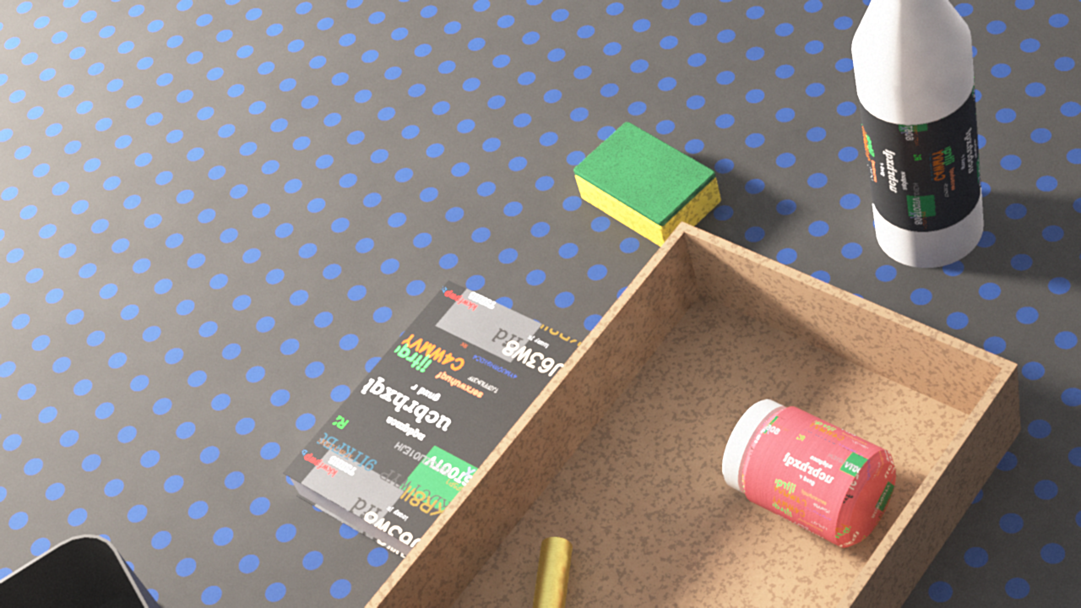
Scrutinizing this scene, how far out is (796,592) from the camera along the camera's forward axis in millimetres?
1211

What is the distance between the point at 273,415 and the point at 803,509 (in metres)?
0.420

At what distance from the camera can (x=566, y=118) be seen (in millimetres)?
1521

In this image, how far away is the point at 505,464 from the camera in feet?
4.093

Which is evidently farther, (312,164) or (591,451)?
(312,164)

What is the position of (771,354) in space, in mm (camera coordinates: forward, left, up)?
(1330, -162, -35)

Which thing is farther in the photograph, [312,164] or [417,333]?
[312,164]

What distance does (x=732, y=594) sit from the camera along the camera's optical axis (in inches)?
48.05

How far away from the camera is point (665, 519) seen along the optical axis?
1.266 meters

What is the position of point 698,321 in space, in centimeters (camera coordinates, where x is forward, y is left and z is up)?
(136.2, -11.3, -1.2)

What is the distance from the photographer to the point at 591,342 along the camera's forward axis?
128.0 cm

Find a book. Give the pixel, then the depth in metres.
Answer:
(427, 416), 1.328 metres

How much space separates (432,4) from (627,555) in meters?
0.593

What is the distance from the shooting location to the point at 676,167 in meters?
1.416

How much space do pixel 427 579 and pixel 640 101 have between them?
0.471 metres

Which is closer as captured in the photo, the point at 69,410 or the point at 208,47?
the point at 69,410

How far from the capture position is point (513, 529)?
4.226ft

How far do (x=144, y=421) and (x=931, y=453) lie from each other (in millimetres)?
581
